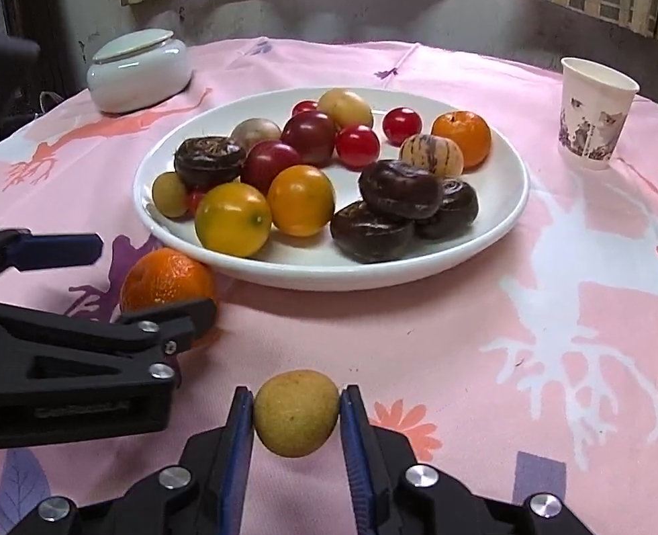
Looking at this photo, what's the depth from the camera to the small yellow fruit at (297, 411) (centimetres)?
11.1 centimetres.
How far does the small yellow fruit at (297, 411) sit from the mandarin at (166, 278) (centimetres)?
9.4 centimetres.
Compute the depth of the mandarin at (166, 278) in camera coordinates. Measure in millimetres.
171 millimetres.
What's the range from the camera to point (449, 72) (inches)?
17.8 inches.
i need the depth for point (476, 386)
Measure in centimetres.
16.7 centimetres.
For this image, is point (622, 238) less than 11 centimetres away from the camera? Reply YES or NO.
NO.
